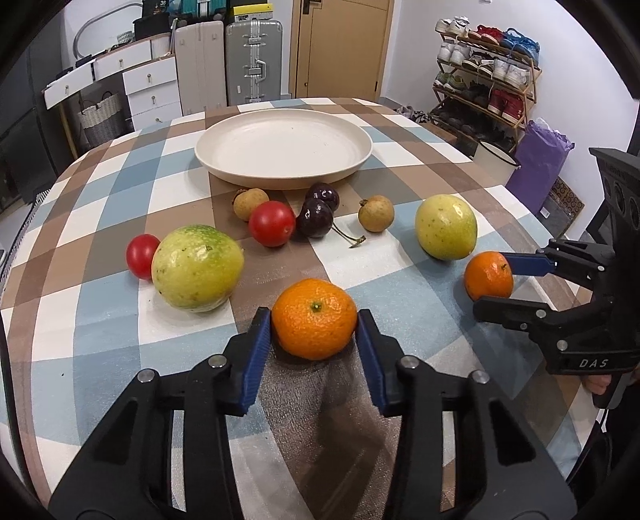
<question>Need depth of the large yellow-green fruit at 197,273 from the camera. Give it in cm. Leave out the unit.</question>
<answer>10.7</answer>
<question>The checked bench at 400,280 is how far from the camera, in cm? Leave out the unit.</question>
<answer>16.2</answer>
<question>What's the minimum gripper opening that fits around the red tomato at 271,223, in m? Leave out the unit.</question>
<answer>0.030</answer>
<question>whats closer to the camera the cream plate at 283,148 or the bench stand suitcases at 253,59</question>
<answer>cream plate</answer>
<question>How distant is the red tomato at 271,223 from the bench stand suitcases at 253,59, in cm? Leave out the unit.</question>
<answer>149.9</answer>
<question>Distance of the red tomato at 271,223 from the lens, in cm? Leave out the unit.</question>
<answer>15.5</answer>
